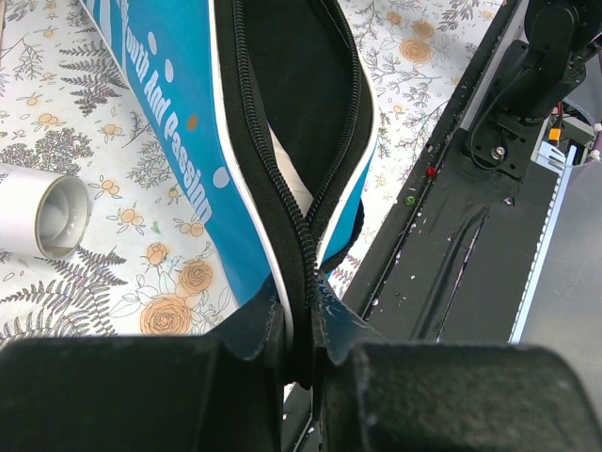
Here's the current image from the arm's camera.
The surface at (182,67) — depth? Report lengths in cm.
18 centimetres.
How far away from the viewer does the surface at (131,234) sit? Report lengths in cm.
31 centimetres.
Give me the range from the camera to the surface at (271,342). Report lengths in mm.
79 millimetres.
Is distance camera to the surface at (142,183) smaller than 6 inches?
No.
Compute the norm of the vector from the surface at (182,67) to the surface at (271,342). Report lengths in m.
0.16 metres.
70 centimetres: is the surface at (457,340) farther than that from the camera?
No.
